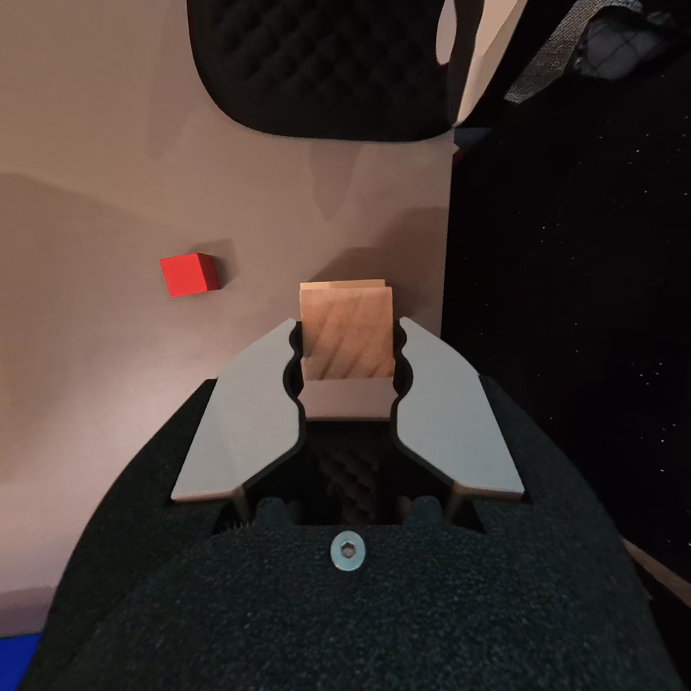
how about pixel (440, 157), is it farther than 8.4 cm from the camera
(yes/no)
yes
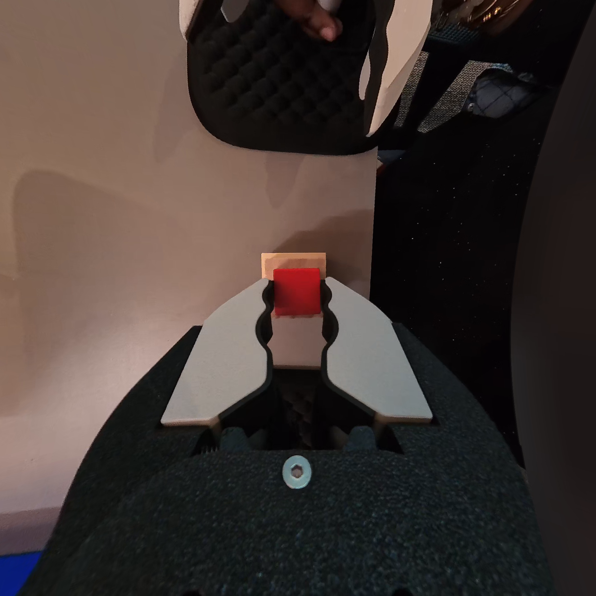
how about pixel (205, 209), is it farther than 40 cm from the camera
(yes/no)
no
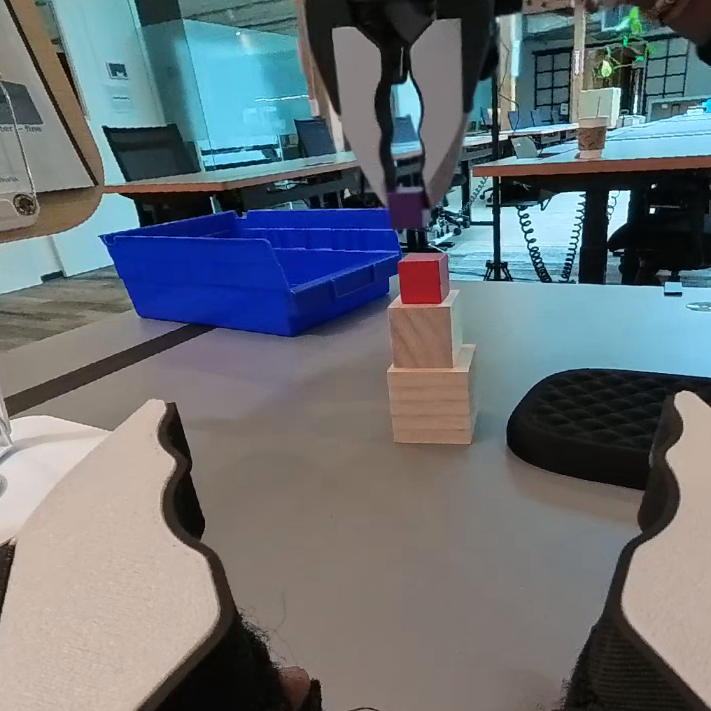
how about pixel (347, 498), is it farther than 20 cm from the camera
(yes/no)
yes
